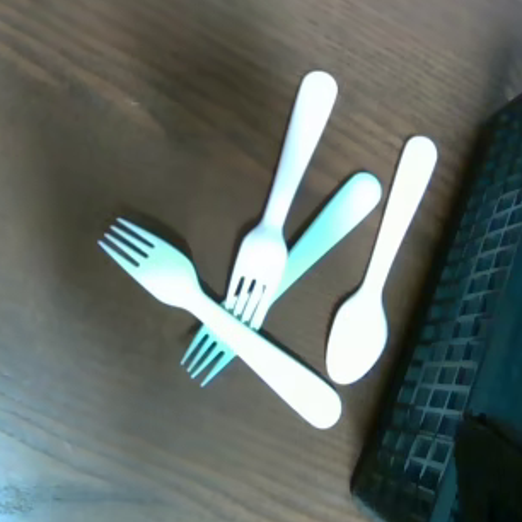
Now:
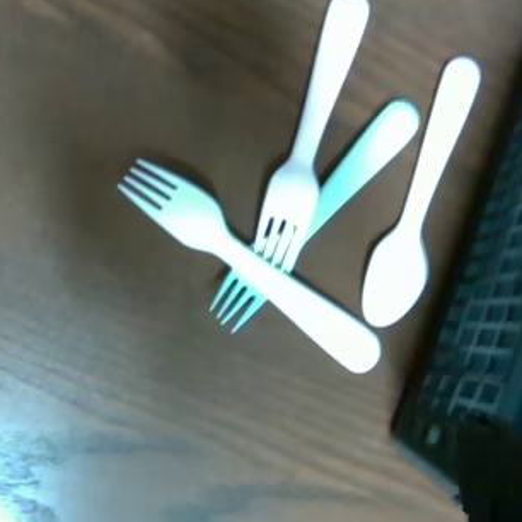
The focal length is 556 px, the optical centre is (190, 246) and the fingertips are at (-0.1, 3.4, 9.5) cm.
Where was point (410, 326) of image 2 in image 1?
[370, 385]
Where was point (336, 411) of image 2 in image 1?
[299, 466]
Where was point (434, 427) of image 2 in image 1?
[391, 484]
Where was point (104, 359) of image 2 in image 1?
[77, 408]
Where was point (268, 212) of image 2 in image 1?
[239, 272]
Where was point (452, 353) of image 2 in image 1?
[409, 413]
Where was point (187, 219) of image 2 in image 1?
[163, 277]
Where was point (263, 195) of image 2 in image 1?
[235, 255]
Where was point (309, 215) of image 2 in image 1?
[278, 276]
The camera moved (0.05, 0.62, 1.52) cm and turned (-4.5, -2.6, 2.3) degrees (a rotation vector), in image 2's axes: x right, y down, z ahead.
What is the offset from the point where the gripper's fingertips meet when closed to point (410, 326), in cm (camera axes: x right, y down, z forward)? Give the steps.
Match in image 1: (370, 385)
Lens distortion: small
With the camera's turn undone = (370, 385) rotated by (4.5, 2.6, -2.3) degrees = (400, 333)
Disparity in x = 400 − 410 = -10 px
Pixels from centre = 400 − 190 = 210 px
Depth = (focal length × move right − pixels from centre × move ahead) ÷ disparity = (556 × 0.05 − 210 × 1.52) ÷ (-10) = (27.8 − 319.2) ÷ (-10) = -291.4 ÷ (-10) = 29.1 cm
Right of the camera = (x − centre x) × depth ÷ focal length = (410 − 190) × 29.1 ÷ 556 = 11.5 cm
Down from the camera = (y − centre y) × depth ÷ focal length = (326 − 246) × 29.1 ÷ 556 = 4.2 cm
Offset = (right, down, depth) − fingertips = (11.5, 4.2, 29.1) − (-0.1, 3.4, 9.5) = (11.6, 0.8, 19.6) cm
If I closed now, would that point be between the fingertips? no
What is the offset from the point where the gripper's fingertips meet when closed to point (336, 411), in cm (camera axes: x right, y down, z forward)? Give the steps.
Match in image 1: (299, 466)
Lens distortion: small
With the camera's turn undone = (299, 466) rotated by (4.5, 2.6, -2.3) degrees = (330, 414)
Disparity in x = 330 − 336 = -6 px, too small to triangulate
Depth ≈ 28.9 cm
Right of the camera = (x − centre x) × depth ÷ focal length = (336 − 190) × 28.9 ÷ 556 = 7.6 cm
Down from the camera = (y − centre y) × depth ÷ focal length = (411 − 246) × 28.9 ÷ 556 = 8.6 cm
Offset = (right, down, depth) − fingertips = (7.6, 8.6, 28.9) − (-0.1, 3.4, 9.5) = (7.7, 5.2, 19.4) cm
If I closed now, would that point be between the fingertips? no
